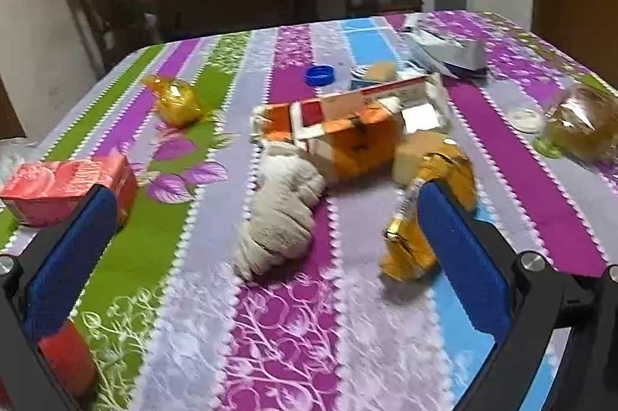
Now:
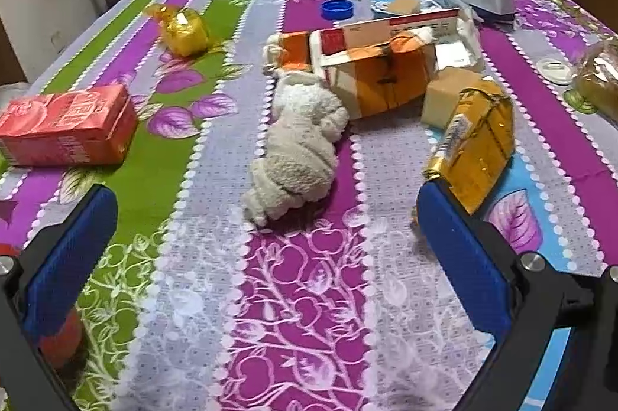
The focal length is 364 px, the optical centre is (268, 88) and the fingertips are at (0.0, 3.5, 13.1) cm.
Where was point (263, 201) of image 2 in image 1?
[248, 259]
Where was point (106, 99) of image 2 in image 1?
[109, 169]
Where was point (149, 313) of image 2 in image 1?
[152, 353]
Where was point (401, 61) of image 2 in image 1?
[371, 130]
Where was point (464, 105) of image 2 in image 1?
[424, 170]
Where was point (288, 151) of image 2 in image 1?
[268, 217]
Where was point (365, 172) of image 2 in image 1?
[340, 230]
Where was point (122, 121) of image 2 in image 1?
[124, 188]
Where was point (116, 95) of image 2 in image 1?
[118, 166]
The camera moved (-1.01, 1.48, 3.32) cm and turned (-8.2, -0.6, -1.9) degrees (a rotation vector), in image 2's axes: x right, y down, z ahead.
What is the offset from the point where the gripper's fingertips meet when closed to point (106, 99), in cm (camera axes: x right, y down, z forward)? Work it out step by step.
Same point in image 1: (109, 169)
Lens distortion: too large to triangulate
Depth: about 25.7 cm
Right of the camera: about -12.3 cm
Down from the camera: about 0.8 cm
From the fingertips = (right, down, depth) - fingertips = (-12.3, 0.8, 25.7) - (0.0, 3.5, 13.1) = (-12.3, -2.7, 12.6) cm
Would the fingertips close on that exact spot? no
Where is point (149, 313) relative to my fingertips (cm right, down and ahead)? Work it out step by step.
Same point in image 1: (152, 353)
Lens distortion: too large to triangulate
Depth: about 15.4 cm
Right of the camera: about -6.1 cm
Down from the camera: about 11.6 cm
From the fingertips = (right, down, depth) - fingertips = (-6.1, 11.6, 15.4) - (0.0, 3.5, 13.1) = (-6.1, 8.1, 2.3) cm
Would the fingertips close on that exact spot? no
